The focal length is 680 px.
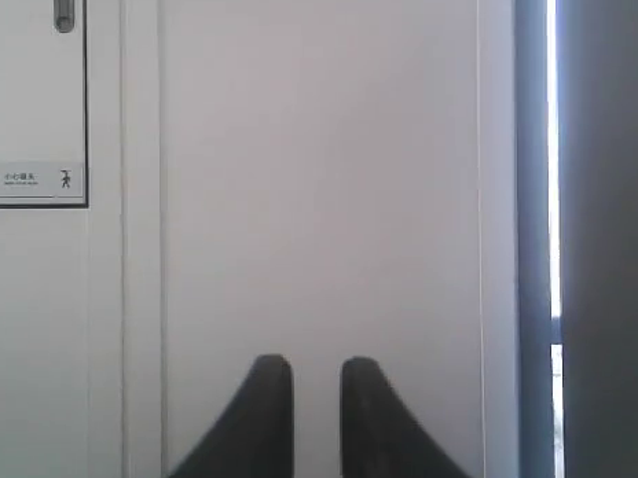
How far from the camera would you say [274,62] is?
42.95 inches

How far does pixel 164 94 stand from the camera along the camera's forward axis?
1082 mm

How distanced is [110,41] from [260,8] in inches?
9.48

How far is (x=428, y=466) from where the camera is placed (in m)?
0.08

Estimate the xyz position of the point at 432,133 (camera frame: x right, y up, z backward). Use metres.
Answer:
(0.186, 0.173, -1.111)

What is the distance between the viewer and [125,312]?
1.09 meters

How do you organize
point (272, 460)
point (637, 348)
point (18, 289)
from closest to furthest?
point (272, 460)
point (637, 348)
point (18, 289)

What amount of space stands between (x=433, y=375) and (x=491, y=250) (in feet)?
0.74

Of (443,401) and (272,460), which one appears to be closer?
(272,460)

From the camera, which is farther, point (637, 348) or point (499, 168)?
point (499, 168)

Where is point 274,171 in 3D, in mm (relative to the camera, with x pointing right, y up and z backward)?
(-73, 111, -1101)

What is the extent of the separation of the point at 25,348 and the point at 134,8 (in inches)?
22.42

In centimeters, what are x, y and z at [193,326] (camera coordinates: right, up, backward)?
(-20.3, -14.1, -109.6)

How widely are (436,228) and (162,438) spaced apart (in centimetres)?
55.9

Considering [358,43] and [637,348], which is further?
[358,43]

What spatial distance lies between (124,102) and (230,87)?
0.557 feet

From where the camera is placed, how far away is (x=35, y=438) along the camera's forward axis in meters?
1.09

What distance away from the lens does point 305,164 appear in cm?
110.4

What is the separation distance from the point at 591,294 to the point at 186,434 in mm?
657

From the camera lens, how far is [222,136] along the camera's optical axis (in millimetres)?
1094

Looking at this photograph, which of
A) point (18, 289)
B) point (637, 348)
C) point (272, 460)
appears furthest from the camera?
point (18, 289)

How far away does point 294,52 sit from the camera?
1.09m

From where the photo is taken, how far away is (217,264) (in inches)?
43.19
